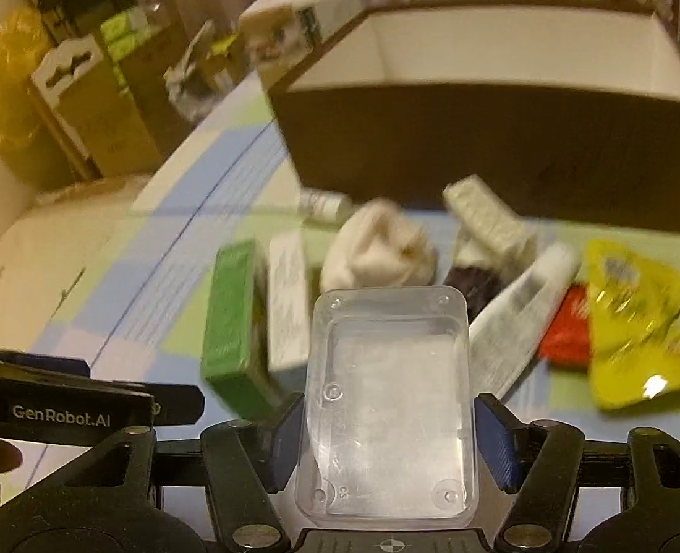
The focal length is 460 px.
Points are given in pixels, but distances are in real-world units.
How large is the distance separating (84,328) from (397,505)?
413mm

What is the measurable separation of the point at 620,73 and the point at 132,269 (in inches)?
23.02

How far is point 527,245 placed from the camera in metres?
0.28

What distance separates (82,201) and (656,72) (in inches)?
58.44

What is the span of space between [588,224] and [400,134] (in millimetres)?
165

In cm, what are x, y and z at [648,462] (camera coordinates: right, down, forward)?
(5.4, 3.3, 6.4)

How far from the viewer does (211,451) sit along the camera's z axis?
8.4 centimetres

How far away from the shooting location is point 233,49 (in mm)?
1098

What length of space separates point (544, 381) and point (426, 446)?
0.555 feet

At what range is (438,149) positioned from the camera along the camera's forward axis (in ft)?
1.11

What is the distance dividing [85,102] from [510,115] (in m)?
1.25

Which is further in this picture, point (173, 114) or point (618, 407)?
point (173, 114)

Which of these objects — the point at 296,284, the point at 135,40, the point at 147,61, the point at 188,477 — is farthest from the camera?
the point at 135,40

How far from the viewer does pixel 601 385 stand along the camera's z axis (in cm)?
22.3

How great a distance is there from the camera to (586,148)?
11.12 inches

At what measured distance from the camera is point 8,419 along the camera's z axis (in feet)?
0.37

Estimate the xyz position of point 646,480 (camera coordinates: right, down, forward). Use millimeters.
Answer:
(50, 34, 59)

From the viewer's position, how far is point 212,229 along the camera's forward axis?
1.517 ft

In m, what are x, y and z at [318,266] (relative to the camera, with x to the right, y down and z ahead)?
(-0.018, -0.008, 0.381)

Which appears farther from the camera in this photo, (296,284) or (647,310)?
(296,284)

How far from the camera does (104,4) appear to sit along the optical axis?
1.55m

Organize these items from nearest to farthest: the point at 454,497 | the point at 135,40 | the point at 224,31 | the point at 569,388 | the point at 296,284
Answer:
the point at 454,497 < the point at 569,388 < the point at 296,284 < the point at 135,40 < the point at 224,31

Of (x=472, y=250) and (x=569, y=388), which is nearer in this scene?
(x=569, y=388)
